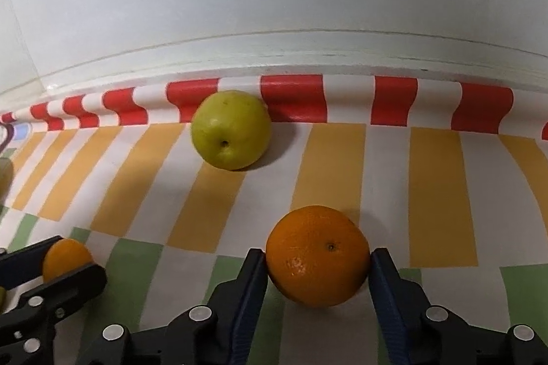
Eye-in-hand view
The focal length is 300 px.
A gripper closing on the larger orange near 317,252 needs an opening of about 1.6 inches.
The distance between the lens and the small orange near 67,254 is 4.5 inches.
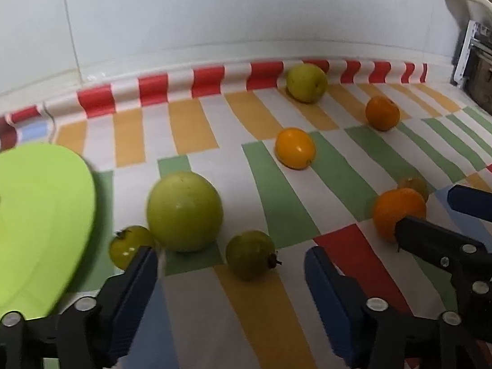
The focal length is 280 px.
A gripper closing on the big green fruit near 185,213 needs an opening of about 1.8 inches.
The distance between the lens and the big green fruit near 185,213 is 6.0 inches.
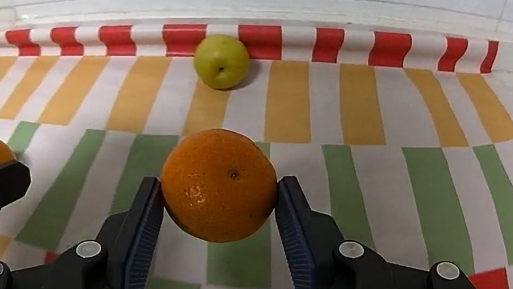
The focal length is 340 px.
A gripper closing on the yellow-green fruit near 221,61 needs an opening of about 1.9 inches.
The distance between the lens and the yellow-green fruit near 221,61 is 11.2 inches.
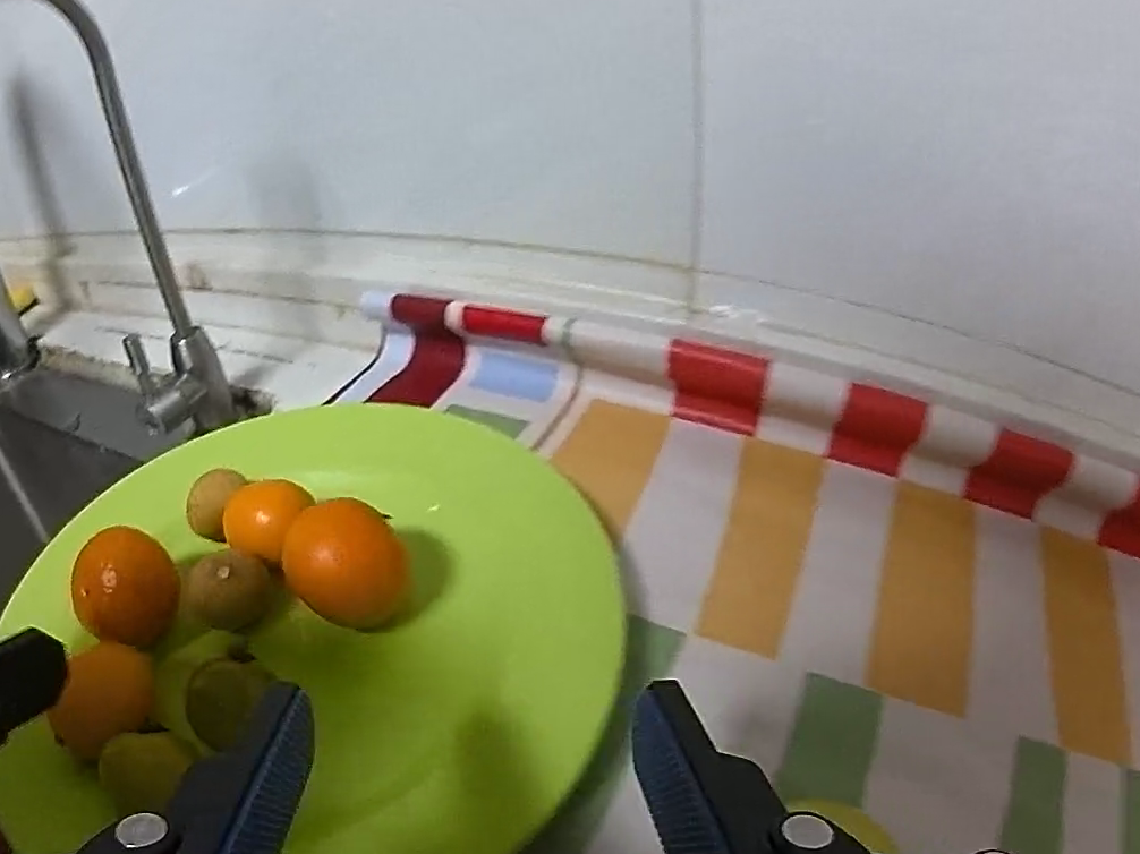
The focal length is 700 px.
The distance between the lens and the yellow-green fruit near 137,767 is 6.4 inches.
